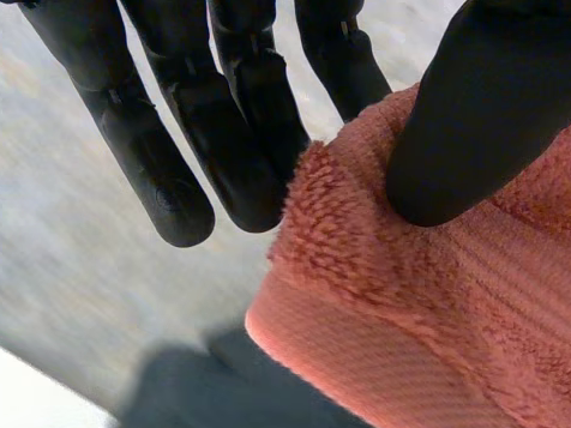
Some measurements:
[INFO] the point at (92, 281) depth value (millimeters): 594
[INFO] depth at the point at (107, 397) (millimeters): 614
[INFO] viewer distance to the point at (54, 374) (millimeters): 595
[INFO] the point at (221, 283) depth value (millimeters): 629
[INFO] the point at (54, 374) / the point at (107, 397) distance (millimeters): 71
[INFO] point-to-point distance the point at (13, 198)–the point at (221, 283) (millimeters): 264
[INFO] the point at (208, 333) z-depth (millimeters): 634
